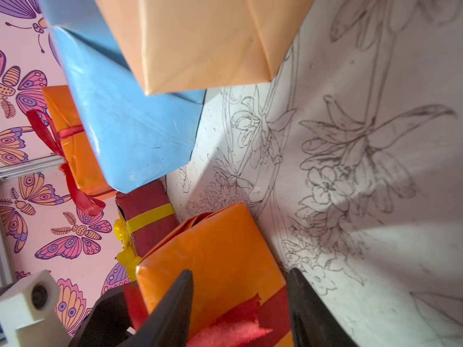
- To make more packing room between the gripper and the yellow ribbon at [125, 259], which direction should the yellow ribbon at [125, 259] be pushed, as seen from the camera, left or right?
- left
- Is the red ribbon bow at [88, 204] in the direction the gripper goes when it moves left in the camera image?
- yes
